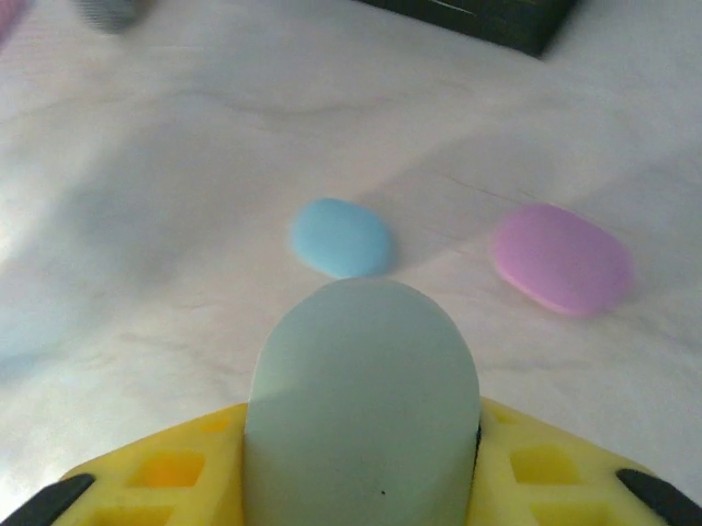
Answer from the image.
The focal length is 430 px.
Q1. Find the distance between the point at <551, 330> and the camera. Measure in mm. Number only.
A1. 207

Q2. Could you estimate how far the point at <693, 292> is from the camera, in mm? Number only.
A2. 190

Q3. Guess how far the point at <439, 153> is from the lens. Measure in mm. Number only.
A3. 254

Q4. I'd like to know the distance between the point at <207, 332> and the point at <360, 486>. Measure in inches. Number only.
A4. 9.0

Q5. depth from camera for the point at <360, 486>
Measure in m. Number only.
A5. 0.070

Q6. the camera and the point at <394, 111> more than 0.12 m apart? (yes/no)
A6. yes

